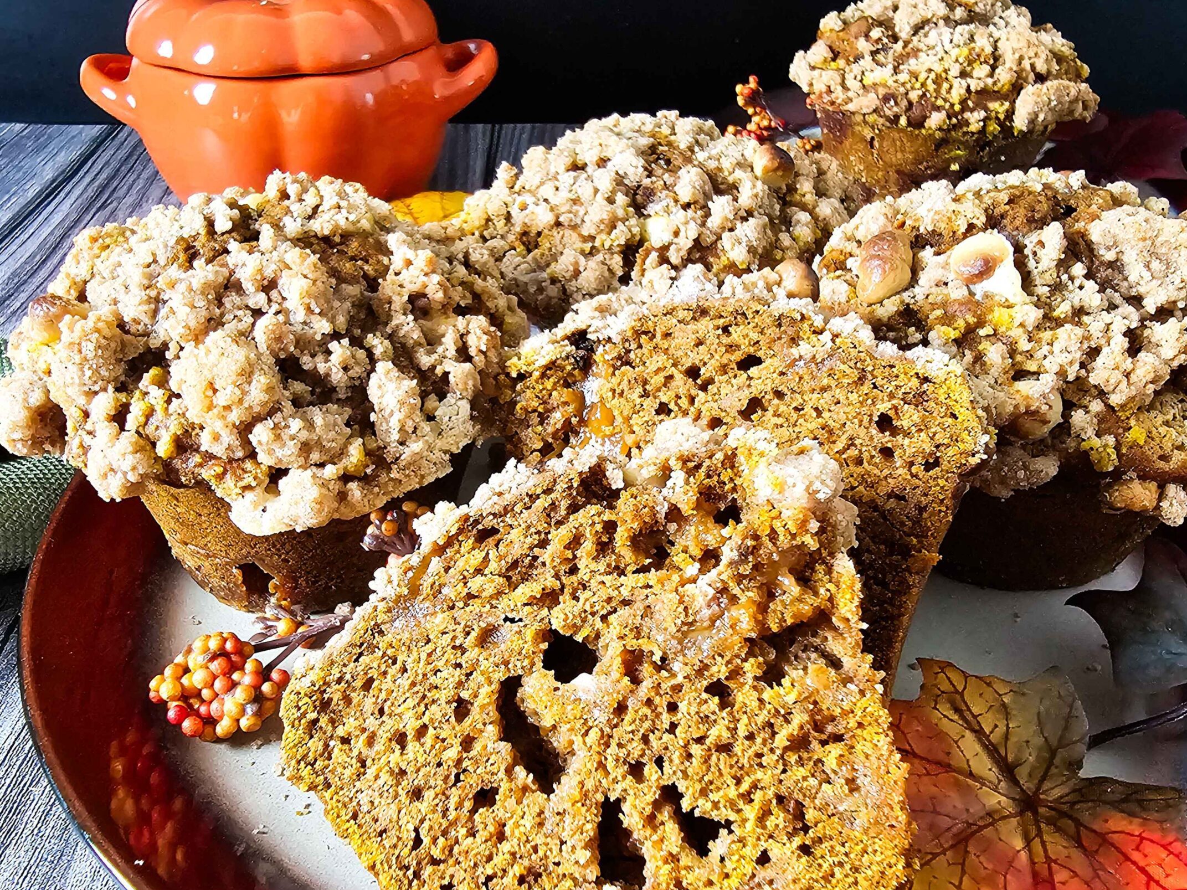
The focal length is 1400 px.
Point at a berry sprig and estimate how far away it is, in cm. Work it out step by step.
Location: (237, 674)
Edge pixels: (168, 716), (352, 607)
Apparent size = √((352 - 168)² + (716 - 607)²) = 214 px
True size ≈ 3.7 cm
Distance = focal length · true size / apparent size = 1400 · 3.7 / 214 = 24.2 cm
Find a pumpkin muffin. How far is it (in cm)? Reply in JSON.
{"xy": [613, 728], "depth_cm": 19.6}
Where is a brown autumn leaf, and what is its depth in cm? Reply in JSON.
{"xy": [1028, 814], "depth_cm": 21.5}
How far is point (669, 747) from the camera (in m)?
0.195
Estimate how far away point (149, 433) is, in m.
0.216
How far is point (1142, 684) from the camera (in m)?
0.237
